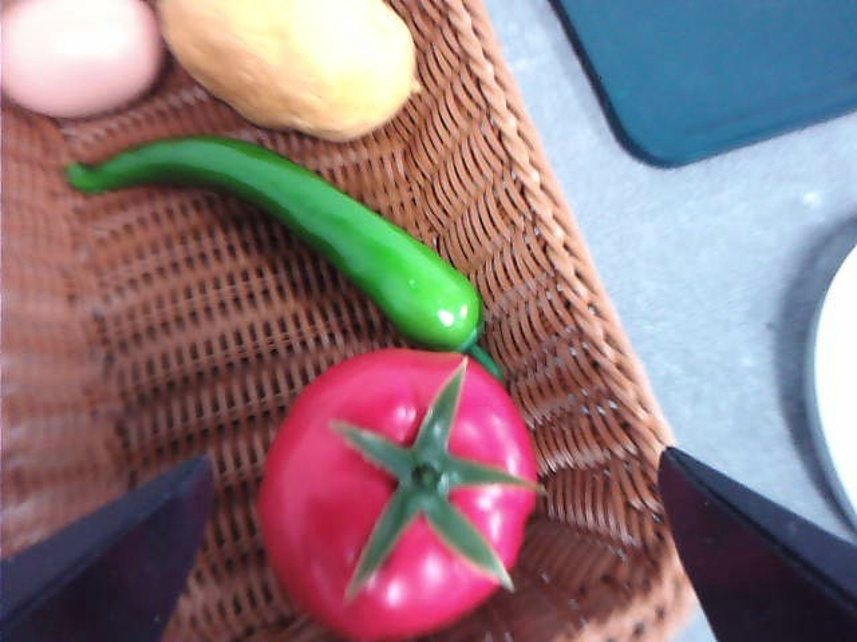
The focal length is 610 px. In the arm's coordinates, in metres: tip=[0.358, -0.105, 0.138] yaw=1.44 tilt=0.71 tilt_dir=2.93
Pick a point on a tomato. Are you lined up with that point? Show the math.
Tomato: pixel (398, 496)
Going straight down, the gripper lands at: (434, 483)
Gap right in the picture ≈ -0.009 m
Gap up in the picture ≈ -0.003 m
Picture right, in the arm's axes = (cos(yaw), sin(yaw)) = (cos(1.44), sin(1.44)) = (0.130, 0.991)
Picture up, in the arm's axes = (-sin(yaw), cos(yaw)) = (-0.991, 0.130)
Move = gap right × picture right + gap up × picture up = -0.009 × (0.130, 0.991) + (-0.003) × (-0.991, 0.130) = (0.002, -0.009) m
New position = tip + move = (0.358, -0.105) + (0.002, -0.009) = (0.360, -0.114) m
Length of the move = √(0.002² + (-0.009)²) = 0.009 m
Lined up (within 0.02 m)? 0.009 < 0.02, so yes
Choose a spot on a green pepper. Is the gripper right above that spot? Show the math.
Green pepper: pixel (336, 228)
Going straight down, the gripper lands at: (434, 483)
Gap right in the picture ≈ -0.032 m
Gap up in the picture ≈ 0.090 m
Picture right, in the arm's axes = (cos(yaw), sin(yaw)) = (cos(1.44), sin(1.44)) = (0.130, 0.991)
Picture up, in the arm's axes = (-sin(yaw), cos(yaw)) = (-0.991, 0.130)
Move = gap right × picture right + gap up × picture up = -0.032 × (0.130, 0.991) + 0.090 × (-0.991, 0.130) = (-0.093, -0.020) m
New position = tip + move = (0.358, -0.105) + (-0.093, -0.020) = (0.265, -0.125) m
Length of the move = √((-0.093)² + (-0.020)²) = 0.095 m
Lined up (within 0.02 m)? 0.095 ≥ 0.02, so no
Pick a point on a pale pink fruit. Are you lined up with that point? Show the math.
Pale pink fruit: pixel (74, 55)
Going straight down, the gripper lands at: (434, 483)
Gap right in the picture ≈ -0.124 m
Gap up in the picture ≈ 0.146 m
Picture right, in the arm's axes = (cos(yaw), sin(yaw)) = (cos(1.44), sin(1.44)) = (0.130, 0.991)
Picture up, in the arm's axes = (-sin(yaw), cos(yaw)) = (-0.991, 0.130)
Move = gap right × picture right + gap up × picture up = -0.124 × (0.130, 0.991) + 0.146 × (-0.991, 0.130) = (-0.161, -0.104) m
New position = tip + move = (0.358, -0.105) + (-0.161, -0.104) = (0.197, -0.209) m
Length of the move = √((-0.161)² + (-0.104)²) = 0.192 m
Lined up (within 0.02 m)? 0.192 ≥ 0.02, so no
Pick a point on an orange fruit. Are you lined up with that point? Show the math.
Orange fruit: pixel (288, 60)
Going straight down, the gripper lands at: (434, 483)
Gap right in the picture ≈ -0.047 m
Gap up in the picture ≈ 0.138 m
Picture right, in the arm's axes = (cos(yaw), sin(yaw)) = (cos(1.44), sin(1.44)) = (0.130, 0.991)
Picture up, in the arm's axes = (-sin(yaw), cos(yaw)) = (-0.991, 0.130)
Move = gap right × picture right + gap up × picture up = -0.047 × (0.130, 0.991) + 0.138 × (-0.991, 0.130) = (-0.143, -0.029) m
New position = tip + move = (0.358, -0.105) + (-0.143, -0.029) = (0.215, -0.134) m
Length of the move = √((-0.143)² + (-0.029)²) = 0.146 m
Lined up (within 0.02 m)? 0.146 ≥ 0.02, so no
